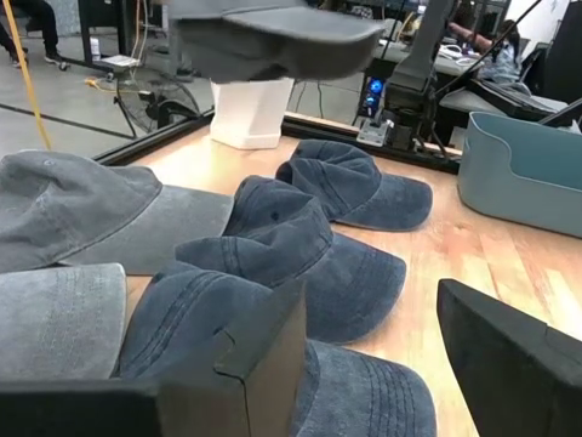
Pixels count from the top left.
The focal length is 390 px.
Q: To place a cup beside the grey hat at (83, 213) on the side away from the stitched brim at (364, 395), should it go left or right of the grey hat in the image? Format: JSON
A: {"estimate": "left"}
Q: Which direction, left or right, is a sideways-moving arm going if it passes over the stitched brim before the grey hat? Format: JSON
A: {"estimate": "left"}
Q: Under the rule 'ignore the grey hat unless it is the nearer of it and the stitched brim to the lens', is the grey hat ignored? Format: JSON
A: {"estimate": "yes"}
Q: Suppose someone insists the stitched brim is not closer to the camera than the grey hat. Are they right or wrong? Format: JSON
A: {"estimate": "wrong"}
